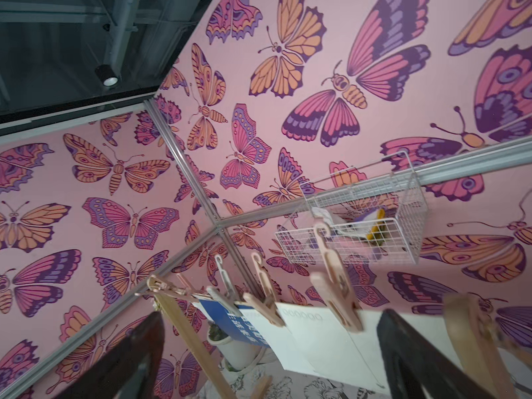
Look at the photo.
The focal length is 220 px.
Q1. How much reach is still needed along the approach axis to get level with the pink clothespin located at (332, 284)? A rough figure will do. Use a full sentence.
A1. The forward offset of the pink clothespin located at (332, 284) from the gripper's fingertips along the approach axis is 0.05 m.

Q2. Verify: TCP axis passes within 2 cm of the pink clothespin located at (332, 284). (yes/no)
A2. no

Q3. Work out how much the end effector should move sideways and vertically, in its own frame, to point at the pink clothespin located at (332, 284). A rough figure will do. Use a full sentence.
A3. The sideways and vertical offset from the gripper's axis to the pink clothespin located at (332, 284) is 0.04 m right and 0.03 m down.

